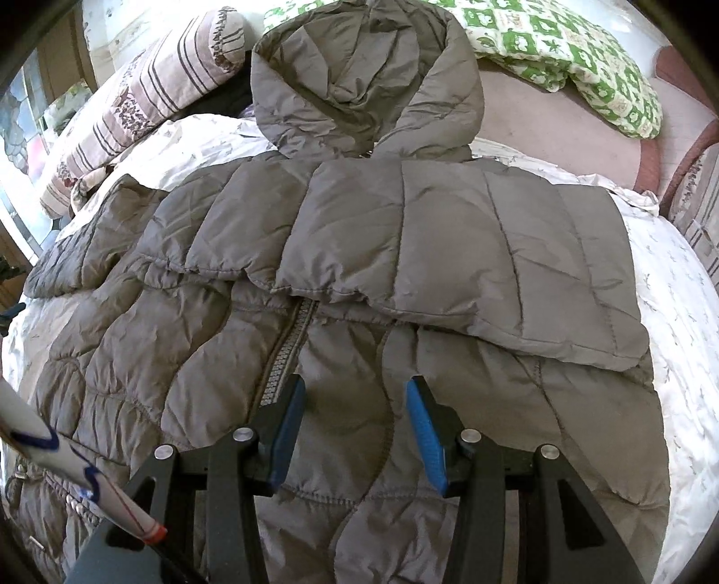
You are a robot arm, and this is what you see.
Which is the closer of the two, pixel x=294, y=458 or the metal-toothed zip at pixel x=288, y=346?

Pixel x=294, y=458 is the nearer one.

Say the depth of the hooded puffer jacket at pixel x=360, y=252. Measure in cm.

15.1cm, roughly.

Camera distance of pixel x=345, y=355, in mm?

The camera is 139mm from pixel x=345, y=355.

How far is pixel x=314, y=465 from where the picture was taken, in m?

Maybe 0.106m.

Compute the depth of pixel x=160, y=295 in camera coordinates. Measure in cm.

Depth: 16.6cm.

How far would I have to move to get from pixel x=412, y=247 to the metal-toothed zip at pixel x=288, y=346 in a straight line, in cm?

Just about 8.8cm.

